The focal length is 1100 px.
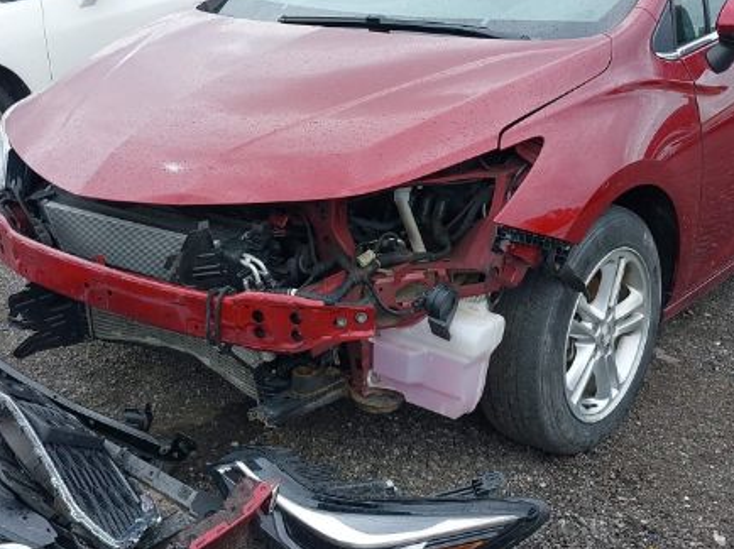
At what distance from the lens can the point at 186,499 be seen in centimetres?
271

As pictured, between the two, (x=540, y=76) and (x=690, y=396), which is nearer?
(x=540, y=76)

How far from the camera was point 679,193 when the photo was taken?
340cm

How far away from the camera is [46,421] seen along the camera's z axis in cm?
279

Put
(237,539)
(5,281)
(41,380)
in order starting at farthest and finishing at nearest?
(5,281) → (41,380) → (237,539)

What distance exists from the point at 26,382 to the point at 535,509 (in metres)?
1.44

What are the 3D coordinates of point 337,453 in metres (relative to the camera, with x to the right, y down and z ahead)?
(-0.09, 0.55, 3.38)

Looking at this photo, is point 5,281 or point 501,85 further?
point 5,281

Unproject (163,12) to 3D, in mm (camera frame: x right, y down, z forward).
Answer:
(-1151, -1481, 6098)

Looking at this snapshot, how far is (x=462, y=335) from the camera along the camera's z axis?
287 centimetres

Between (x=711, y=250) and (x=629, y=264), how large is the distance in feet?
1.67

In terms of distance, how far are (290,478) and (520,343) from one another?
2.42ft

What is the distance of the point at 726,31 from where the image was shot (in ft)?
10.8

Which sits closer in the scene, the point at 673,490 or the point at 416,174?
the point at 416,174

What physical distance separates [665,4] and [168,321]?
1.80 meters

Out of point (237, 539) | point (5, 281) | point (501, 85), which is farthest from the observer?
point (5, 281)

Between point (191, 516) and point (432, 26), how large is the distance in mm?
1696

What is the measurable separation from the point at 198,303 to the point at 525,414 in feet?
3.30

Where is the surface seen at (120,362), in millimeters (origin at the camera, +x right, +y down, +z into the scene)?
(-886, 317, 3904)

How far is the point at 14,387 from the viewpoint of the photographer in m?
3.02

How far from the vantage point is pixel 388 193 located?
295cm

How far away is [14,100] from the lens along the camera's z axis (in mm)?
5637

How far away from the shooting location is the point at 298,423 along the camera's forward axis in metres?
3.51
